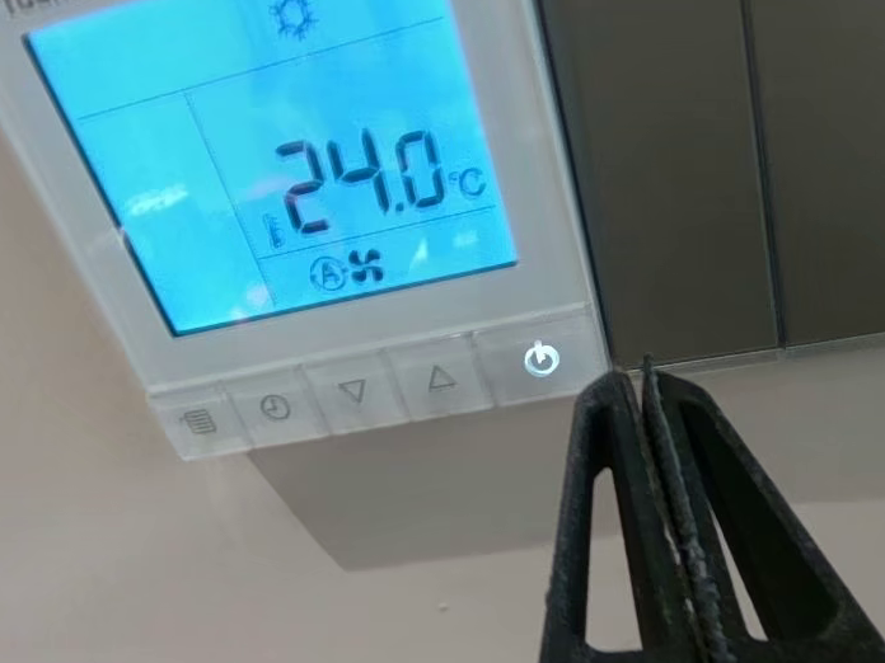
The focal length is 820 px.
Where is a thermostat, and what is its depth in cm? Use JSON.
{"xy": [285, 140], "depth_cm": 12.3}
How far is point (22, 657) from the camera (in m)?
0.215
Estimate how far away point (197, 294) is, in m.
0.137
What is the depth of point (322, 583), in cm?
19.2
